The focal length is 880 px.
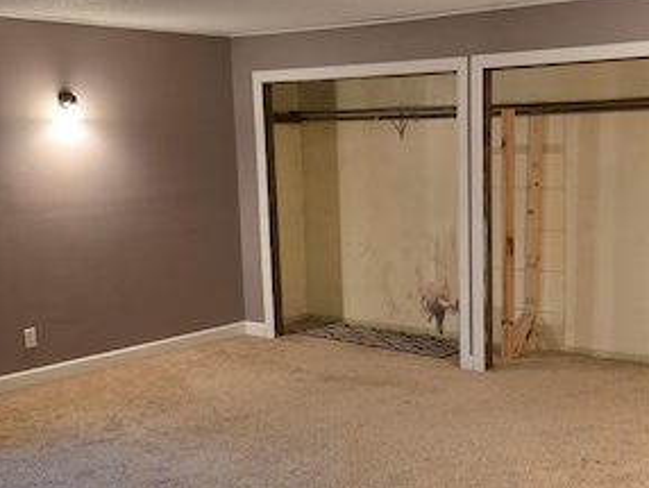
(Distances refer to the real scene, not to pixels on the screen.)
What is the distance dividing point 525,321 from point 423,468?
222 centimetres

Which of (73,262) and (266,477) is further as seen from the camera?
(73,262)

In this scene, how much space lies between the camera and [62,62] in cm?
561

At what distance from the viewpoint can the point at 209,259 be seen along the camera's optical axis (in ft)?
21.4

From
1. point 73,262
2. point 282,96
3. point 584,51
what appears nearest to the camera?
point 584,51

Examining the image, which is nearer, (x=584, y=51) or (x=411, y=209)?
(x=584, y=51)

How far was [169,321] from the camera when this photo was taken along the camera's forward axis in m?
6.30

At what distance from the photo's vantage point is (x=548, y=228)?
596 centimetres

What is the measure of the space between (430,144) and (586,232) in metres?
1.38

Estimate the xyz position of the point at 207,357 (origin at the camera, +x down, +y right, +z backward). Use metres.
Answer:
(0.79, -0.79, -6.13)

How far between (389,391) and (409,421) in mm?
572

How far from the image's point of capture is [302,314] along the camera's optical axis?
7421mm

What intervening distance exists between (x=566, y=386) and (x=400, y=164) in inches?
92.0

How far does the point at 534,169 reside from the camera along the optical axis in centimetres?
579

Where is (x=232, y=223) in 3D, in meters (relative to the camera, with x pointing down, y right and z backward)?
(-0.15, -0.67, -6.66)

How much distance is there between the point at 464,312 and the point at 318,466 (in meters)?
1.88

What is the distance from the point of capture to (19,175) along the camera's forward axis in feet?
17.9

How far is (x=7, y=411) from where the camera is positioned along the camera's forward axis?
200 inches

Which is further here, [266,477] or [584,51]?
[584,51]

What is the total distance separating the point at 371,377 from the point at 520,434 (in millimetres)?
1374

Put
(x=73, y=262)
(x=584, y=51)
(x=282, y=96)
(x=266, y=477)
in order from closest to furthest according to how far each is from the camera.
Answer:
(x=266, y=477), (x=584, y=51), (x=73, y=262), (x=282, y=96)

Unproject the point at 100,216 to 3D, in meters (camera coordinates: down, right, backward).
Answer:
(-0.17, -1.43, -5.85)

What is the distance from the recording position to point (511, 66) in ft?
16.9
